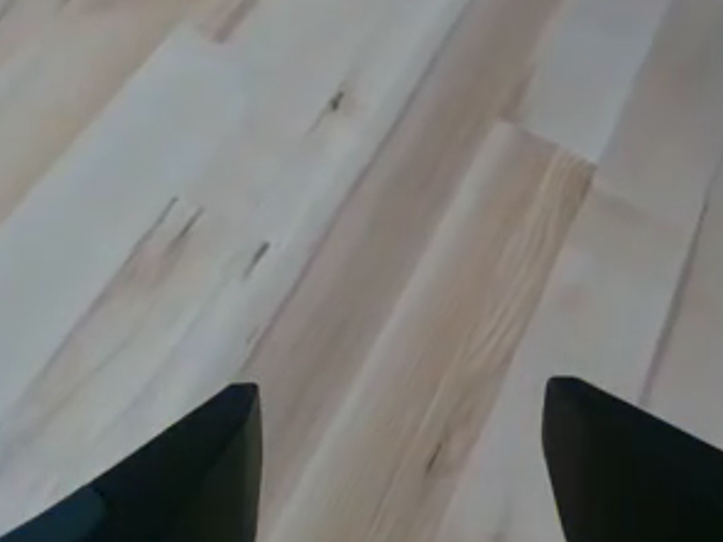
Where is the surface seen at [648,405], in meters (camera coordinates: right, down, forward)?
(0.096, 0.046, 0.272)

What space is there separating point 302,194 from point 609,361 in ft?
0.402

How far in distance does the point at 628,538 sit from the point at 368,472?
16.8cm

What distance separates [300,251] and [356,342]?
3.9 cm

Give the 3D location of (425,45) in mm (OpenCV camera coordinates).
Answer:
(26, -94, 334)

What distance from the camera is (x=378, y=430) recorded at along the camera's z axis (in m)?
0.252

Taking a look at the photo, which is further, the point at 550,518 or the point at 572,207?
the point at 572,207

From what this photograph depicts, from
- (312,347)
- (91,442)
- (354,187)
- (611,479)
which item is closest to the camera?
(611,479)

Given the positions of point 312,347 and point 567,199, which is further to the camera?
point 567,199

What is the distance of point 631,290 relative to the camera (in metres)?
0.293

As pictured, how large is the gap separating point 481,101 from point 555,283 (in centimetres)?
8.3

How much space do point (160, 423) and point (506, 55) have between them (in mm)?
209

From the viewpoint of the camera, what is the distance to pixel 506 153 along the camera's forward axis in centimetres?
31.4

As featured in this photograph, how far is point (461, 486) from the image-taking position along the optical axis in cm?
24.8

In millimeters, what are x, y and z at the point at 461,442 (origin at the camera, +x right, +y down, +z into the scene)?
(32, 55, 255)

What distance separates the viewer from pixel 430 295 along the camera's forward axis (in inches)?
10.95

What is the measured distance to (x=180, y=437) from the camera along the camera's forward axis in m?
0.084

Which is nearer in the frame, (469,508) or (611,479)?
(611,479)

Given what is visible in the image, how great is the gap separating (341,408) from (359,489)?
0.026 m

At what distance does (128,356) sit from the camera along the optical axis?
0.819 feet

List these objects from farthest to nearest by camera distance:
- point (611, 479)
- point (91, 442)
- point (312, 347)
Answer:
point (312, 347) → point (91, 442) → point (611, 479)

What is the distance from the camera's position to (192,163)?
28.8 centimetres

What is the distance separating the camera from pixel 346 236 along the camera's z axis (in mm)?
284
